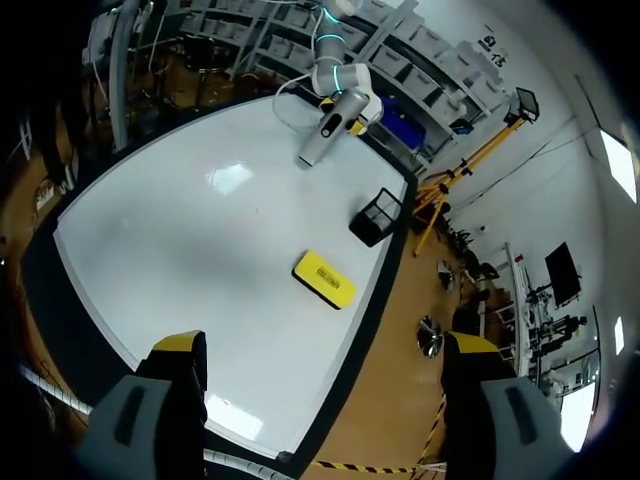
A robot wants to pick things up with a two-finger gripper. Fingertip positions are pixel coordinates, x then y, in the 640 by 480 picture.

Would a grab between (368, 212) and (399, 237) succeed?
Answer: No

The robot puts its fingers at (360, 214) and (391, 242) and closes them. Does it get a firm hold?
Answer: No

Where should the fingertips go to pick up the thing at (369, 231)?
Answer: [[364, 204], [394, 231]]

